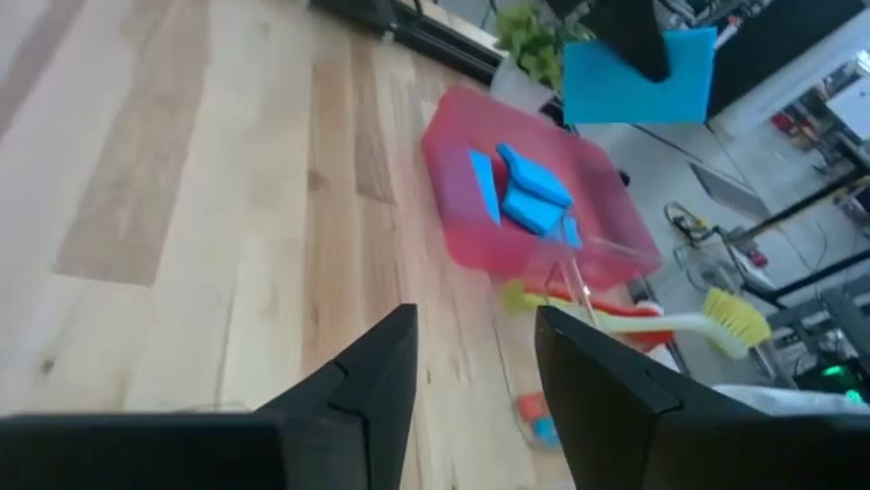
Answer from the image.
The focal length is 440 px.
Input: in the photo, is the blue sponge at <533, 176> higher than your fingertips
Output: yes
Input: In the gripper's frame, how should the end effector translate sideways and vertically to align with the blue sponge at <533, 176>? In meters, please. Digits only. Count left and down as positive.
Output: (-0.107, 0.047)
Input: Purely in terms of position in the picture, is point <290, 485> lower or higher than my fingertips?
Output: lower
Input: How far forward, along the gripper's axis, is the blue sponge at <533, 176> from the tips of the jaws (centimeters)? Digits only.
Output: 42.3
